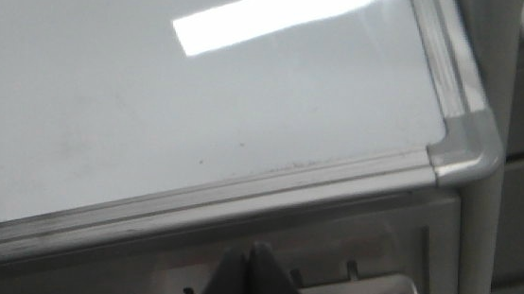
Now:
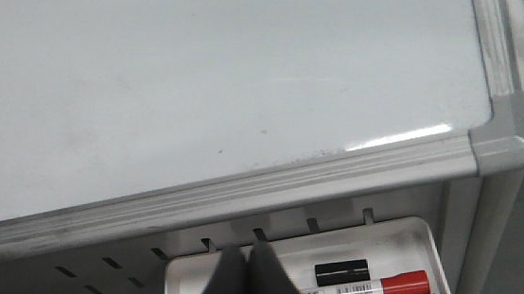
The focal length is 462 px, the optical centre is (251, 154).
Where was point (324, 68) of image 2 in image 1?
[298, 91]
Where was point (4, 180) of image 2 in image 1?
[0, 185]
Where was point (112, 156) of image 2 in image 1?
[102, 165]
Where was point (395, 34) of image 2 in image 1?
[359, 64]
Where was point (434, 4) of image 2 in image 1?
[391, 40]
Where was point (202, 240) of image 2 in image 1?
[185, 290]
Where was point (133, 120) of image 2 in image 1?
[126, 133]
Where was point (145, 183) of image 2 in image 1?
[129, 191]
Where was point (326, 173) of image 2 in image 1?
[297, 183]
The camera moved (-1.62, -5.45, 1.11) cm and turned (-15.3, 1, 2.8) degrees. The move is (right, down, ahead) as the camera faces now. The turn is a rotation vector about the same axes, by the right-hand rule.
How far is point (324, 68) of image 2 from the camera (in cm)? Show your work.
Match in image 1: (298, 91)
Lens distortion: small
With the camera's turn undone = (298, 91) rotated by (15.3, -1, -2.8) degrees = (287, -45)
Shift in y = -45 - 68 = -113 px
Pixels from centre = -45 - 154 = -199 px
Depth = (focal length * move down - pixels from centre * move ahead) / shift = (462 * (-5.45) - (-199) * 1.11) / (-113) = (-2517.9 - (-220.89)) / (-113) = -2297.01 / (-113) = 20.3 cm
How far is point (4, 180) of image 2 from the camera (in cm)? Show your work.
Match in image 1: (0, 185)
Lens distortion: small
With the camera's turn undone = (0, 185) rotated by (15.3, -1, -2.8) degrees = (-16, 73)
Shift in y = 73 - 180 = -107 px
Pixels from centre = 73 - 154 = -81 px
Depth = (focal length * move down - pixels from centre * move ahead) / shift = (462 * (-5.45) - (-81) * 1.11) / (-107) = (-2517.9 - (-89.91)) / (-107) = -2427.99 / (-107) = 22.7 cm
